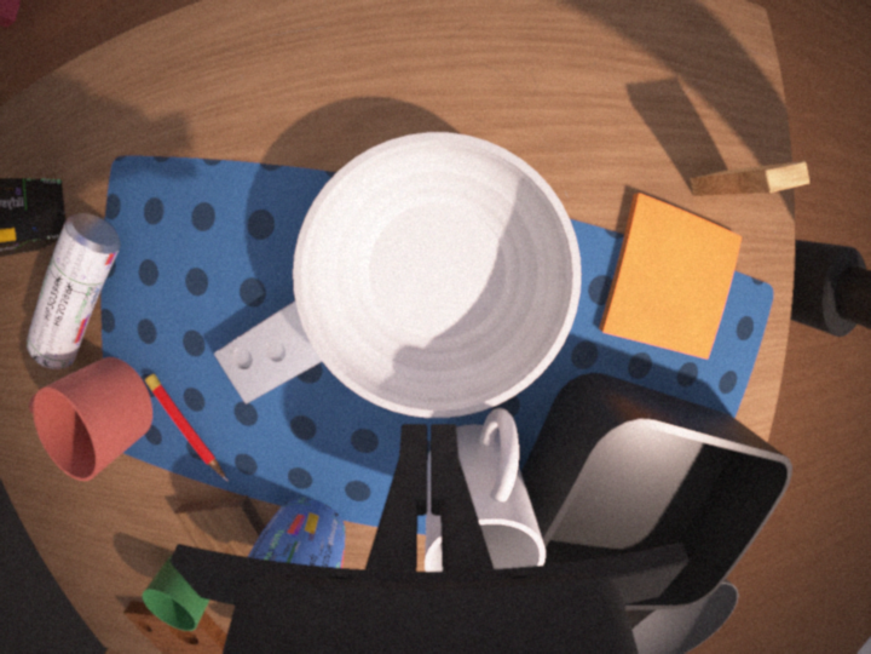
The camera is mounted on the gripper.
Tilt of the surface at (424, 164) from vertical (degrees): 38
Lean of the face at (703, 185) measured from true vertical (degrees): 0
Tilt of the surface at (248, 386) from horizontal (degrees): 0
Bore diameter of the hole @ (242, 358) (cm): 1.7
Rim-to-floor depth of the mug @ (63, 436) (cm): 7.3
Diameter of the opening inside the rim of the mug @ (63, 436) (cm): 7.6
